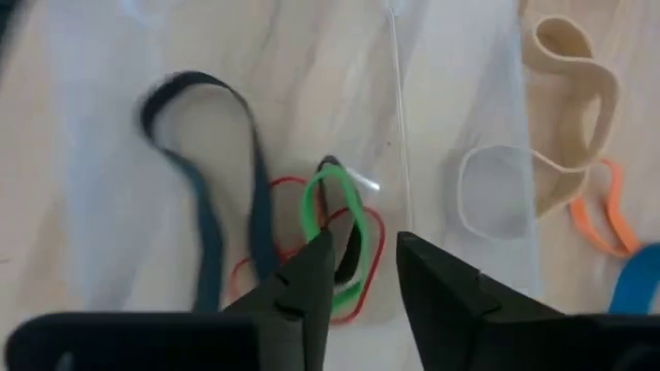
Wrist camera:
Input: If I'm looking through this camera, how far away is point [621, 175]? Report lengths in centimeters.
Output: I'd estimate 17.5 cm.
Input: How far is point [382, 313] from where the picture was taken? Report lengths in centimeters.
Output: Around 16.3 cm.
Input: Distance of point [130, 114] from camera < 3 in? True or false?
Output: false
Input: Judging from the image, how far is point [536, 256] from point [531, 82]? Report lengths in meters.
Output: 0.090 m
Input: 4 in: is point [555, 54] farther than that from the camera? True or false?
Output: true
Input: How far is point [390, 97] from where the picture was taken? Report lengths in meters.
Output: Roughly 0.167 m from the viewpoint.
